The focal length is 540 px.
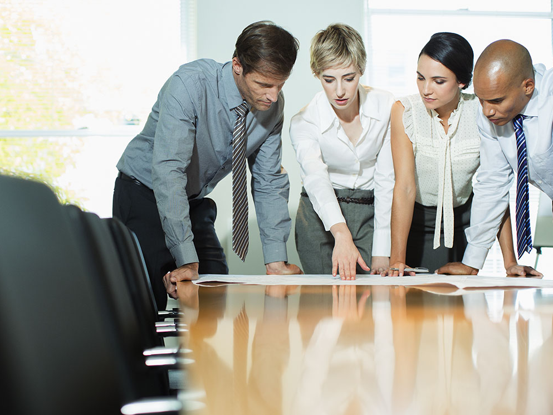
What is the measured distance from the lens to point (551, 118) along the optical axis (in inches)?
77.0

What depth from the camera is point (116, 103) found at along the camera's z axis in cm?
405

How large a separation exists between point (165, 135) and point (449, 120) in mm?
1263

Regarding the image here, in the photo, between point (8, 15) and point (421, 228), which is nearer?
point (421, 228)

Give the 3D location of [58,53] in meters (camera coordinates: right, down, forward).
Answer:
(-1.66, -1.17, 4.04)

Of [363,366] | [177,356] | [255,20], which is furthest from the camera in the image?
[255,20]

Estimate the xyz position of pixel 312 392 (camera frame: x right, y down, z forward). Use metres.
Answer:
(0.03, 0.15, 0.44)

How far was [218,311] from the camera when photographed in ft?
3.37

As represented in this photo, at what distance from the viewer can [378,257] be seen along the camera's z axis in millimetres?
2348

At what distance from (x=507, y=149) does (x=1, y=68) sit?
3.64 m

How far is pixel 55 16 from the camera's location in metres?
4.07

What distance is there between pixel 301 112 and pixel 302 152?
21cm

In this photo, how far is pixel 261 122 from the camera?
86.3 inches

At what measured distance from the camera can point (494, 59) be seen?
74.5 inches

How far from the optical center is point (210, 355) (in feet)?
1.99

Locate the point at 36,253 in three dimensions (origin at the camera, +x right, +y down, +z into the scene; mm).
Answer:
(-213, 41, 472)

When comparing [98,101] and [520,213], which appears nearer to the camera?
[520,213]

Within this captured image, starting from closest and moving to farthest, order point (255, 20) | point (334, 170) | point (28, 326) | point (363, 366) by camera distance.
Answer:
point (28, 326) < point (363, 366) < point (334, 170) < point (255, 20)

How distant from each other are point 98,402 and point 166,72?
3.76 m

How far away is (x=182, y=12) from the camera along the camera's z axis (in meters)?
4.11

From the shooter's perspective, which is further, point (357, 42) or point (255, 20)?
point (255, 20)

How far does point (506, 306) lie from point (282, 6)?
11.4 ft

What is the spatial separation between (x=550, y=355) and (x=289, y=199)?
350 centimetres
